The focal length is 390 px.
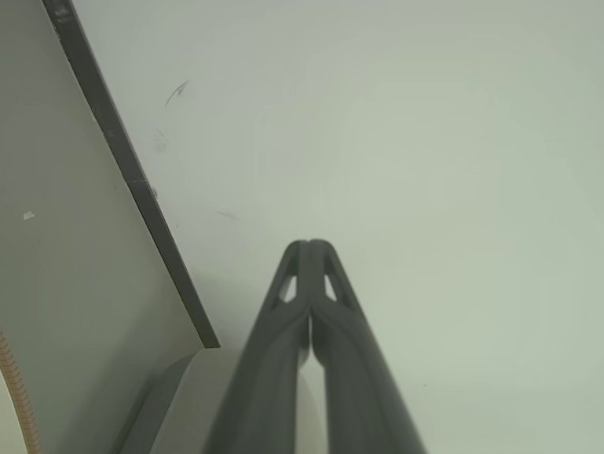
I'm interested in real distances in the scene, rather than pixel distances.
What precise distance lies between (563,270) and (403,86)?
20.39 inches

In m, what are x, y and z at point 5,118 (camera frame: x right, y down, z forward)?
(-0.411, -0.150, 0.522)

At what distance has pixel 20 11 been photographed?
0.545 m

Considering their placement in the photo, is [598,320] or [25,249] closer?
[25,249]

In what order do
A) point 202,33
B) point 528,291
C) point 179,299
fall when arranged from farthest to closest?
point 179,299
point 528,291
point 202,33

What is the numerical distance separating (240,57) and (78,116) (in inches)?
11.97

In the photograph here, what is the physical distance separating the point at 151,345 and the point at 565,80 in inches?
35.72

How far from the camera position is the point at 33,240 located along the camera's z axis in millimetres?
562

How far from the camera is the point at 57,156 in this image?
611 millimetres

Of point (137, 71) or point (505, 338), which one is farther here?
point (505, 338)

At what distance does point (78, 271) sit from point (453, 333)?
800mm

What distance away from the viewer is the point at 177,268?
916 millimetres

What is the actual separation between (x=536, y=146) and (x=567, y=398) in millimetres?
770

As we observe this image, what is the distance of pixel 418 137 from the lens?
65.3cm

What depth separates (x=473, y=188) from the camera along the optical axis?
2.283 feet

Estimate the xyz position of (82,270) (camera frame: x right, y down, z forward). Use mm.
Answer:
(-366, 72, 655)

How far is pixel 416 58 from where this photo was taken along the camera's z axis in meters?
0.578

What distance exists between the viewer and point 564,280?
78.6cm

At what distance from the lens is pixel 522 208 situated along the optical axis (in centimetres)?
70.3

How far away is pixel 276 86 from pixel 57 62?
363mm

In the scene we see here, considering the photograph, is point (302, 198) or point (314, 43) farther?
point (302, 198)

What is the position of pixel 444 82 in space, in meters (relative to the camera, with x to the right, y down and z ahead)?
(0.229, -0.231, 0.592)

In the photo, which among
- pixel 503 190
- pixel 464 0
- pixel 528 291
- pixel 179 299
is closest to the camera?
pixel 464 0
